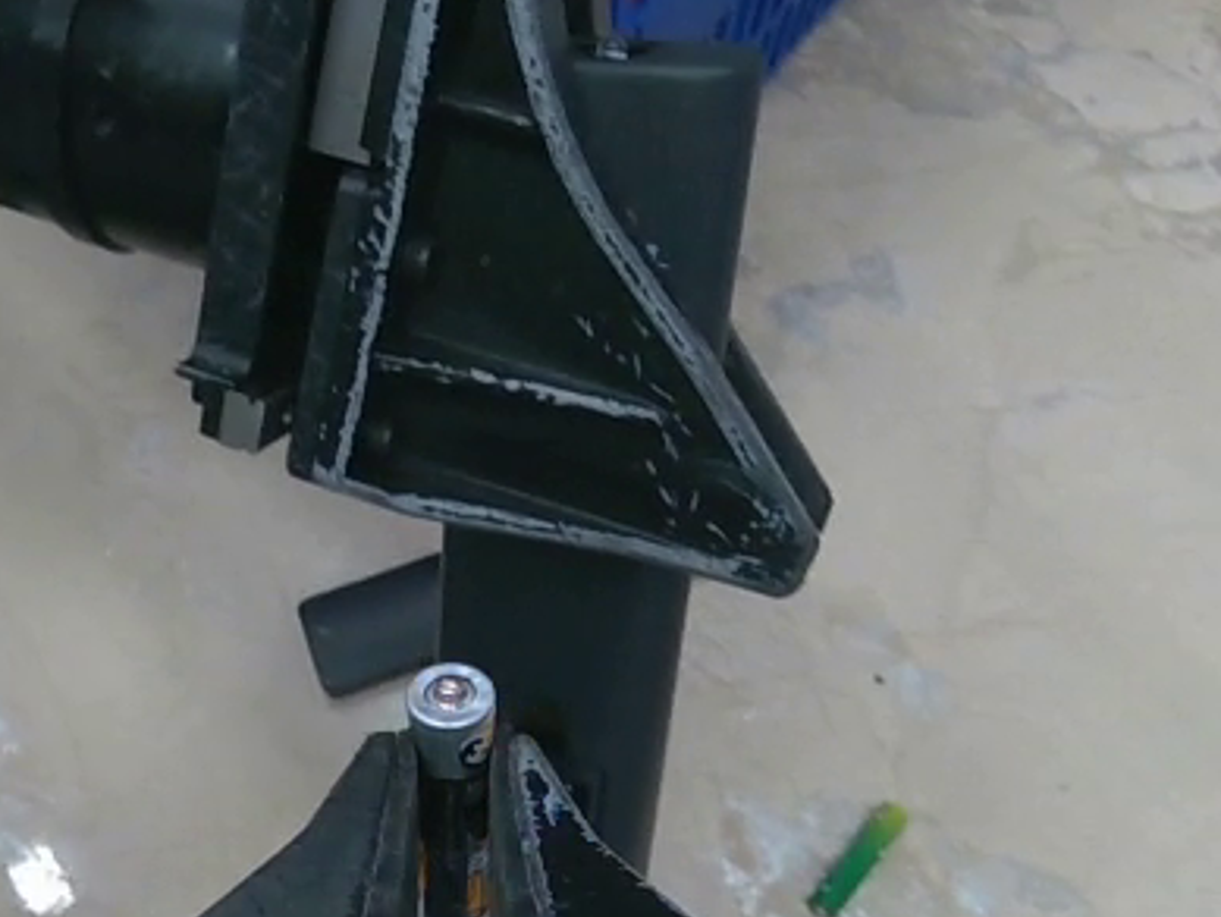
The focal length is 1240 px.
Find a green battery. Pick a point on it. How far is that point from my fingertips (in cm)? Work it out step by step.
Where the fingertips would meet: at (456, 761), depth ≈ 14.9 cm
Green battery: at (886, 827), depth ≈ 40.3 cm
Ahead = object depth - fingertip depth = 40.3 - 14.9 = 25.4 cm
Right of the fingertips ≈ 13.9 cm
Down from the fingertips ≈ 5.2 cm
Distance = √(ahead² + right² + down²) = √(25.4² + 13.9² + 5.2²) = 29.4 cm
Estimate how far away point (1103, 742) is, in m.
0.418
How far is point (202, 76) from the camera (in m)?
0.187
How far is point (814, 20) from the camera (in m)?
0.534
